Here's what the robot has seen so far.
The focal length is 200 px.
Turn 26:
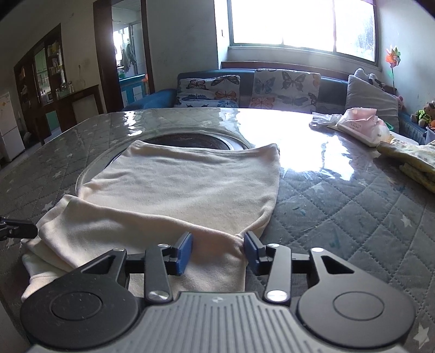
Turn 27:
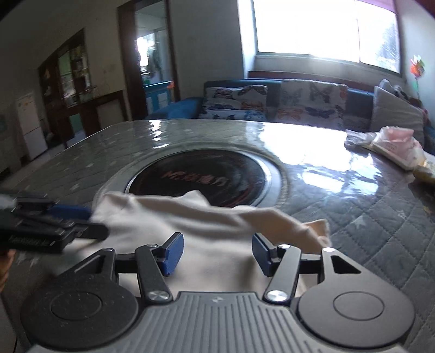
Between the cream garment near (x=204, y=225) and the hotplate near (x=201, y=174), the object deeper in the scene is the hotplate.
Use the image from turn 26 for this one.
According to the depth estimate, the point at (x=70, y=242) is 16.9 cm from the camera.
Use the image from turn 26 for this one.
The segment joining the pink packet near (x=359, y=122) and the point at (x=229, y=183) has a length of 35.6 cm.
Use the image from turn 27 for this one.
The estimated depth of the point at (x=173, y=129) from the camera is 56.6 cm.
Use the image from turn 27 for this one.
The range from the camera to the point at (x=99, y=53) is 208.0 cm.
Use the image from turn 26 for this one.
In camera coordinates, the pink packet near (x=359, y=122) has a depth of 36.1 cm.
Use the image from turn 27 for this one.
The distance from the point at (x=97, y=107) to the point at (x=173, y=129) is 273.6 cm.
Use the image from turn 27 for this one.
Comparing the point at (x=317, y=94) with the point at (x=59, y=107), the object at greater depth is the point at (x=59, y=107).
